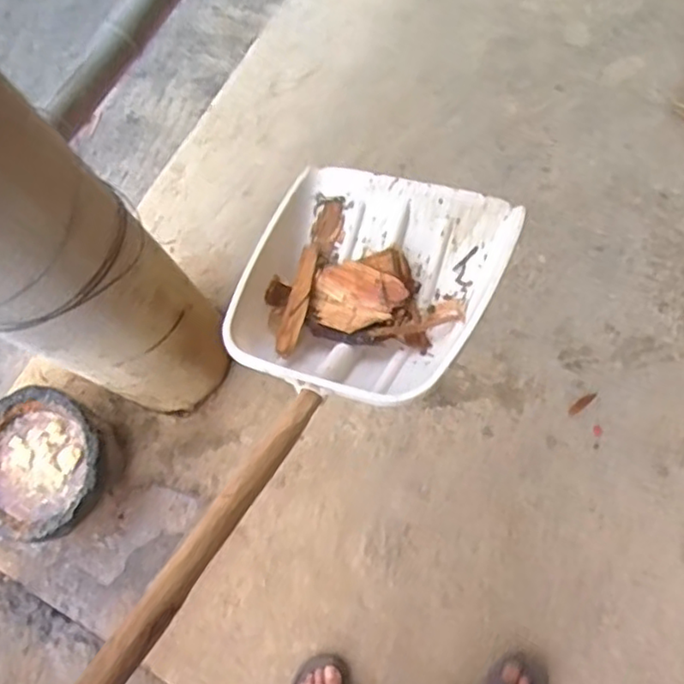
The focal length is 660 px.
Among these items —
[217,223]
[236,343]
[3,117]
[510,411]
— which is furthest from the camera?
[217,223]

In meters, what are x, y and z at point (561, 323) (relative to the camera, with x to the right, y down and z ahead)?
(0.424, -0.036, 1.287)

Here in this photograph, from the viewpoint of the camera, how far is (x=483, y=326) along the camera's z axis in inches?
51.27

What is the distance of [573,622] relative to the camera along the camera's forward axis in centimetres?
112.1

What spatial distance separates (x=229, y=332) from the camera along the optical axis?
91.5 cm

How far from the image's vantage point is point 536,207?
135.1cm

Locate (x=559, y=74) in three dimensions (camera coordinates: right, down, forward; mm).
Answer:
(463, -571, 1417)

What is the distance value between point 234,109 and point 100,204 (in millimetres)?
762

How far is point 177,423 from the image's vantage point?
52.58 inches

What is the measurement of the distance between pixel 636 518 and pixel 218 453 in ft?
2.543

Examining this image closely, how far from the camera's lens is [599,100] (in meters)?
1.392

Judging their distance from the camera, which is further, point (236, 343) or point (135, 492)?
point (135, 492)

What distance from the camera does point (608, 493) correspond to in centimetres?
117.5

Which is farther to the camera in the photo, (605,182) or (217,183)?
(217,183)

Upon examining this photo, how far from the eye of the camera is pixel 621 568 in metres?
1.131

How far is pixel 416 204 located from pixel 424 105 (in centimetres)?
52.9

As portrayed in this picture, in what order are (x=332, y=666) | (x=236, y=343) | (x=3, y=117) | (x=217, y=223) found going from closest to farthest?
(x=3, y=117)
(x=236, y=343)
(x=332, y=666)
(x=217, y=223)

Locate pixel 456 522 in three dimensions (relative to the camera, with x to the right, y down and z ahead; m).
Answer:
(0.207, 0.326, 1.201)

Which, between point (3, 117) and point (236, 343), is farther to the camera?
point (236, 343)

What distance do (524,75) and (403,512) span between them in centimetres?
94.6

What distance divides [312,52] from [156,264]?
0.779 metres

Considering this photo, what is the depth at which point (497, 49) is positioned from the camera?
1.446m

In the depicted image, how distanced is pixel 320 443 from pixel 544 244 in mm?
598
